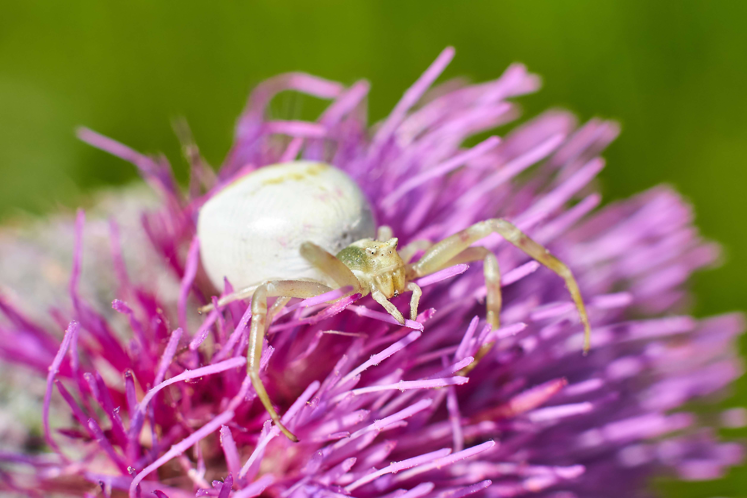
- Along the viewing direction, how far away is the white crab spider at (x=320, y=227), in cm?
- About 3.7 cm.
